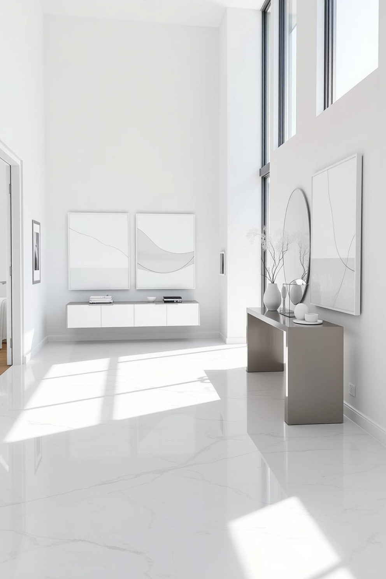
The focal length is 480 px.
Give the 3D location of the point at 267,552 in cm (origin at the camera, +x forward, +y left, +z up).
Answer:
(202, -31, -111)

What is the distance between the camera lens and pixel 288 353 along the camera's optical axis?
11.9 ft

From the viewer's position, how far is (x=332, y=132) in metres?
4.14

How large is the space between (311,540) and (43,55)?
7555 mm

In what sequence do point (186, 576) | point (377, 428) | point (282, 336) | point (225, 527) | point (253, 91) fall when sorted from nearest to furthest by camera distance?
point (186, 576) → point (225, 527) → point (377, 428) → point (282, 336) → point (253, 91)

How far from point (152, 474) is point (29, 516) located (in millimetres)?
730

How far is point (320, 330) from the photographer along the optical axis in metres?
3.65

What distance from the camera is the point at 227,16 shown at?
7215 mm

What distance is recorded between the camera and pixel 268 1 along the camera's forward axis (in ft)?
22.8

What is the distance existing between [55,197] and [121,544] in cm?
625

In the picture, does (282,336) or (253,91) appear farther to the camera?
(253,91)

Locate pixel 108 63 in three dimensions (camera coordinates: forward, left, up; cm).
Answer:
(753, 132, 355)

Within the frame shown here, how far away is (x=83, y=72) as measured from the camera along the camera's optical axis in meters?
7.47

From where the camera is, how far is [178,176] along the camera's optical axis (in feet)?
25.4

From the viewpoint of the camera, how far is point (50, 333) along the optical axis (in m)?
7.57

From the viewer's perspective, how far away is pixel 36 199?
672 cm

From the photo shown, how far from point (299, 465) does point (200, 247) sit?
5.26 meters

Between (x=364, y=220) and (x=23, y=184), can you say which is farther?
(x=23, y=184)

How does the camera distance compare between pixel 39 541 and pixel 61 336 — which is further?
pixel 61 336

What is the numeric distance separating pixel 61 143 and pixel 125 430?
5338 millimetres

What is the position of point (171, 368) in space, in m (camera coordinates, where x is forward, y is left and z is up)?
(5.67, 0.25, -0.93)

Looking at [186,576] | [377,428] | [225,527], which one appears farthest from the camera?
[377,428]

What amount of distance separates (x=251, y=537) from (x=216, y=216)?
244 inches
